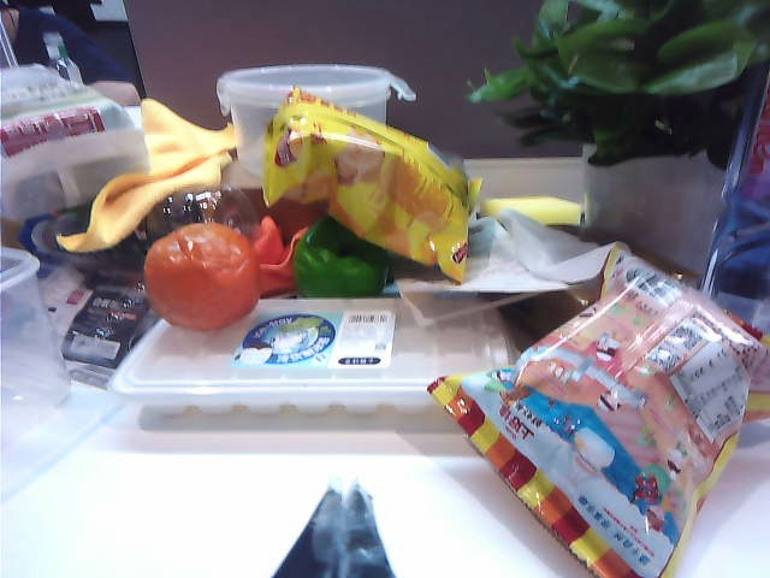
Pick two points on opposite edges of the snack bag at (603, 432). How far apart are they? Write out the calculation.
Real span ~ 13.8 cm
Edge pixels: (526, 503), (729, 318)
Apparent span = sqrt((729 - 526)**2 + (503 - 318)**2) = 275 px
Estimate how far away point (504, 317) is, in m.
0.390
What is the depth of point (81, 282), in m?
0.483
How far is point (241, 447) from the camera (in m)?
0.334
